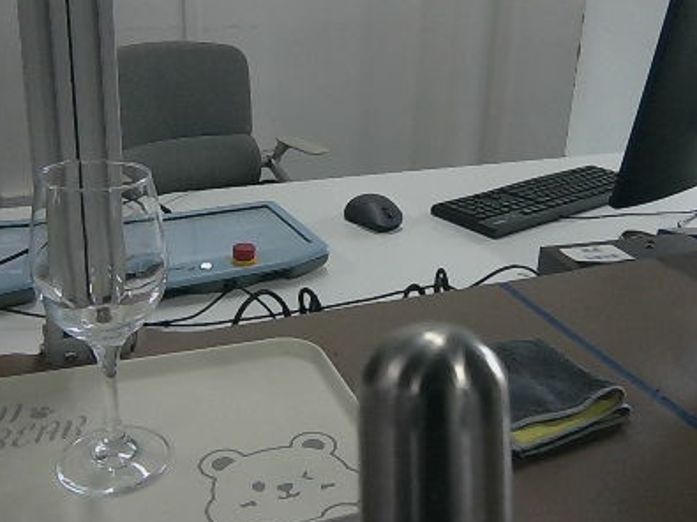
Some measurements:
### Say the depth of the spot at pixel column 470, row 371. Report lengths in mm. Digits only.
108

### Estimate the depth separation of the spot at pixel column 210, row 23 relative to the spot at pixel column 692, row 219. Report lengths in mm. Digits only.
1031

### Can you measure the spot at pixel column 371, row 364 to the spot at pixel column 434, row 503 (mm)? Digits only.
21

### which one closer to camera, the spot at pixel column 434, row 503 or the spot at pixel column 600, row 323?
spot at pixel column 434, row 503

### The spot at pixel column 516, row 291 or the spot at pixel column 371, row 364: which one is nearer the camera?
spot at pixel column 371, row 364

